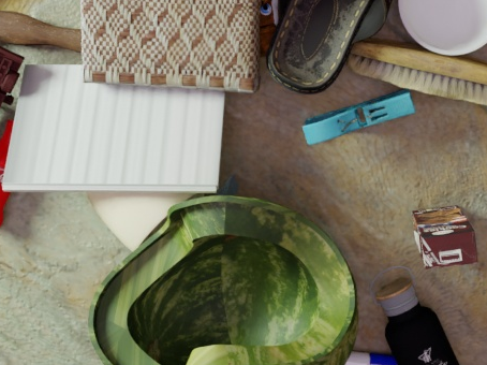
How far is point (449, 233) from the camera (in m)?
0.994
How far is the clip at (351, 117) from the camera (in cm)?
105.5
